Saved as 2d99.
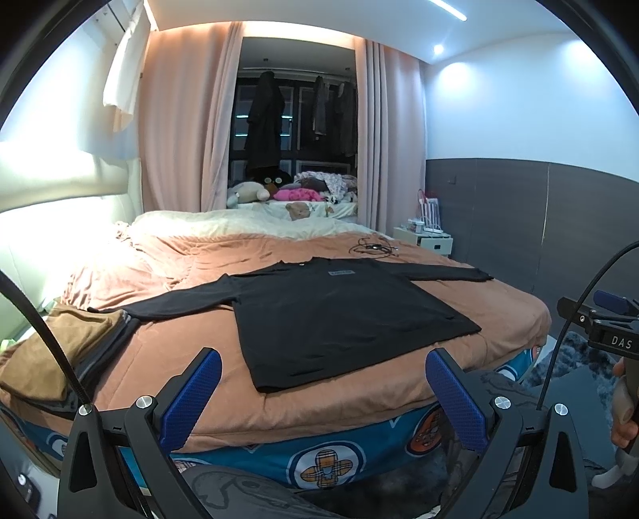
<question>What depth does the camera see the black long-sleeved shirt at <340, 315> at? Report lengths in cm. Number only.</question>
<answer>57</answer>
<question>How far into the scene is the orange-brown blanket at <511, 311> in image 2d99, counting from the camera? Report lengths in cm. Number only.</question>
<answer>59</answer>
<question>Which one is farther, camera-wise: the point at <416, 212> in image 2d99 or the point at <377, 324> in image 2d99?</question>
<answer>point at <416, 212> in image 2d99</answer>
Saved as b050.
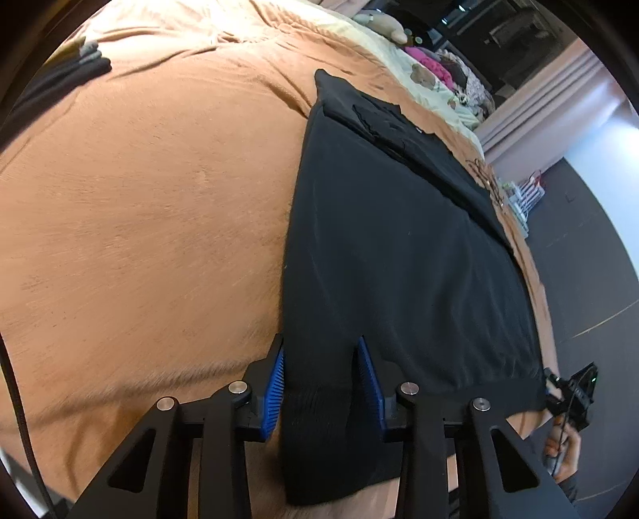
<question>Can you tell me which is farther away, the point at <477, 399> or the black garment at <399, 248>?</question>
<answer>black garment at <399, 248></answer>
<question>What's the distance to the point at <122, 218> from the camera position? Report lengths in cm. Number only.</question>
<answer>9</answer>
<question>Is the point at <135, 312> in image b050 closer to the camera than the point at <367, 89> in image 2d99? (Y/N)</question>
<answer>Y.</answer>
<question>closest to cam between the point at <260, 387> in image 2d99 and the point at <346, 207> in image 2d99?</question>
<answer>point at <260, 387> in image 2d99</answer>
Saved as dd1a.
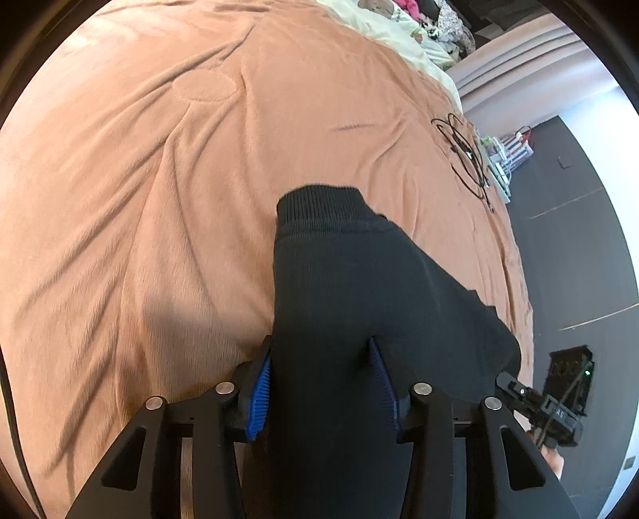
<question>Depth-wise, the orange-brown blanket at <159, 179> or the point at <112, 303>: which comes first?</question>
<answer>point at <112, 303></answer>
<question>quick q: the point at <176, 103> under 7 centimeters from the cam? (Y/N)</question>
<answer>N.</answer>
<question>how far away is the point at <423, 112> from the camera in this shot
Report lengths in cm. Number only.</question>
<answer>34</answer>
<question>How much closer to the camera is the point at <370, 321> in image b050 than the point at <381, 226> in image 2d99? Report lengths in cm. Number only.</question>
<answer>193</answer>
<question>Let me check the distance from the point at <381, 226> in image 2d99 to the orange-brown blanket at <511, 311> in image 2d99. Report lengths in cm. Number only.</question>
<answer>157</answer>
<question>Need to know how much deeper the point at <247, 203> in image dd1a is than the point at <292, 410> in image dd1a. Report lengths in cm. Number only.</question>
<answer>3</answer>
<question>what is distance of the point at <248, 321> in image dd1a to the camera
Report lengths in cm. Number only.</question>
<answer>11</answer>
